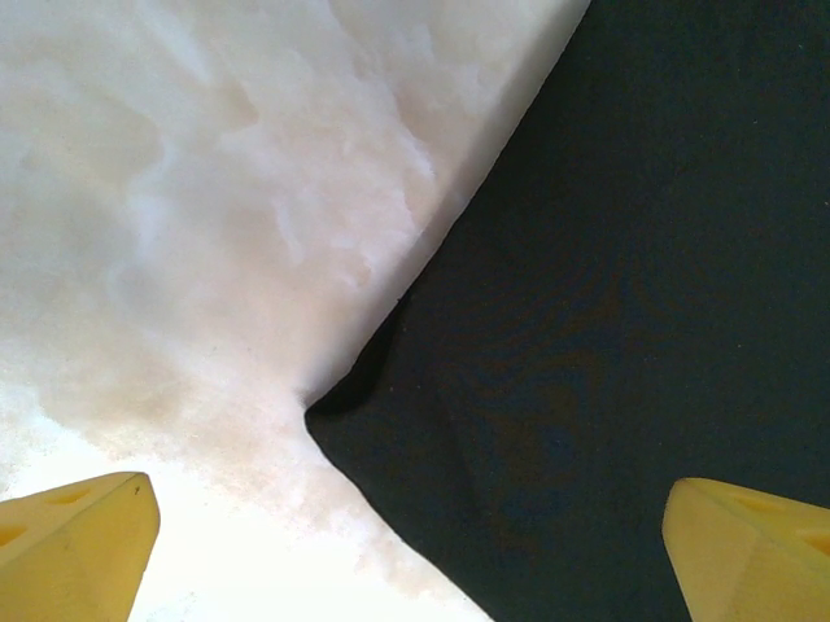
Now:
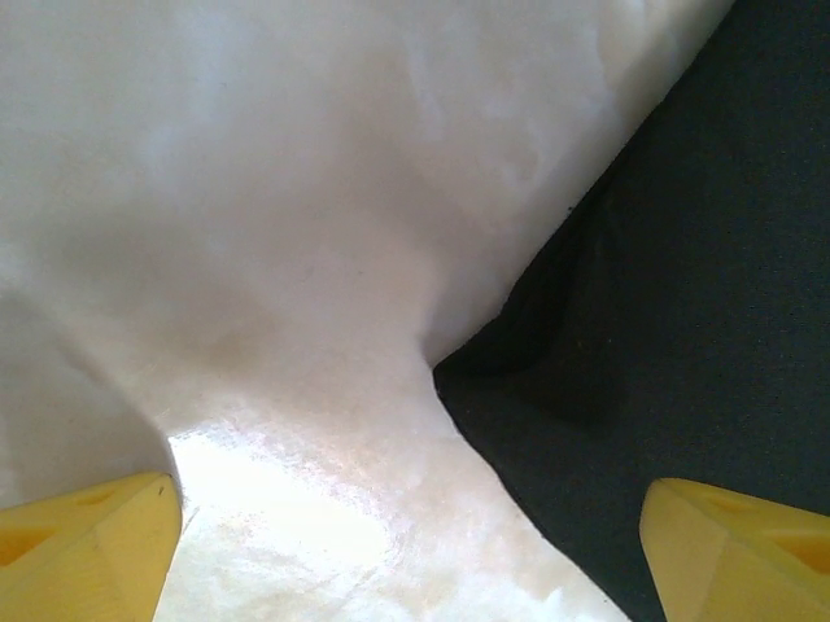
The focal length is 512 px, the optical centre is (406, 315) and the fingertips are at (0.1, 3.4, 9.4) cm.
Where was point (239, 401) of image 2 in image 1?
[165, 439]
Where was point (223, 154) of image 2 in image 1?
[156, 278]
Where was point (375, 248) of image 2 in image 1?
[259, 332]
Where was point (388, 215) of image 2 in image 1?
[268, 311]
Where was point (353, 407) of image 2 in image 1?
[248, 443]
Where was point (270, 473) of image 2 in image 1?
[188, 493]
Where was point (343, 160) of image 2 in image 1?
[236, 278]
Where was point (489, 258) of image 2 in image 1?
[341, 335]
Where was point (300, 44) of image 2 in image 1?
[205, 211]
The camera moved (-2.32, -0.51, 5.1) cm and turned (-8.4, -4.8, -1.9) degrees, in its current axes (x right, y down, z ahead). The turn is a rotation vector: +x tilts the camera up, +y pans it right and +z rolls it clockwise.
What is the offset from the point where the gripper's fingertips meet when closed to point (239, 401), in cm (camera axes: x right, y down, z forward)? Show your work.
Match in image 1: (165, 439)
Lens distortion: small
Corrected for the turn = (165, 439) rotated by (8.4, 4.8, 1.9) degrees = (218, 352)
Disparity in y = 352 - 401 = -49 px
Pixels from centre = 352 - 315 = 37 px
Depth = (focal length * move down - pixels from centre * move ahead) / disparity = (512 * (-0.51) - 37 * 5.1) / (-49) = (-261.12 - 188.7) / (-49) = -449.82 / (-49) = 9.2 cm
Right of the camera = (x - centre x) * depth / focal length = (239 - 406) * 9.2 / 512 = -3.0 cm
Down from the camera = (y - centre y) * depth / focal length = (401 - 315) * 9.2 / 512 = 1.5 cm
Offset = (right, down, depth) - fingertips = (-3.0, 1.5, 9.2) - (0.1, 3.4, 9.4) = (-3.1, -1.9, -0.2) cm
Between the fingers? maybe
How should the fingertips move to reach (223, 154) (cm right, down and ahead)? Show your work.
Match in image 1: (156, 278)
Lens distortion: small
Corrected for the turn = (156, 278) rotated by (8.4, 4.8, 1.9) degrees = (205, 196)
Disparity in y = 196 - 154 = 42 px
Pixels from centre = 196 - 315 = -119 px
Depth = (focal length * move down - pixels from centre * move ahead) / disparity = (512 * (-0.51) - (-119) * 5.1) / 42 = (-261.12 - (-606.9)) / 42 = 345.78 / 42 = 8.2 cm
Right of the camera = (x - centre x) * depth / focal length = (223 - 406) * 8.2 / 512 = -2.9 cm
Down from the camera = (y - centre y) * depth / focal length = (154 - 315) * 8.2 / 512 = -2.6 cm
Offset = (right, down, depth) - fingertips = (-2.9, -2.6, 8.2) - (0.1, 3.4, 9.4) = (-3.0, -6.0, -1.2) cm
Between the fingers? no
